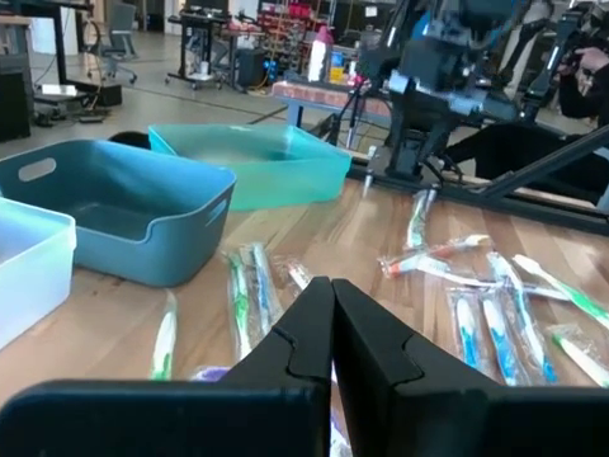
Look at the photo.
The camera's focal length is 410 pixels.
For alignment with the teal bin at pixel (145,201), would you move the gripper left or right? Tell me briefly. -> Left, as far as I can tell.
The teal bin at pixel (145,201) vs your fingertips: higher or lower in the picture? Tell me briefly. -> In the picture, the teal bin at pixel (145,201) appears higher than the fingertips.
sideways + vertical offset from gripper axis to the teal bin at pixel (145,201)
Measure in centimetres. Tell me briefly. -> You'd move 18.2 cm to the left and 7.5 cm down.
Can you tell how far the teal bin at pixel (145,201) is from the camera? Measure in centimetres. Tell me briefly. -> Its depth is about 48.2 cm.
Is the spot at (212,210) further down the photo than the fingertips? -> No.
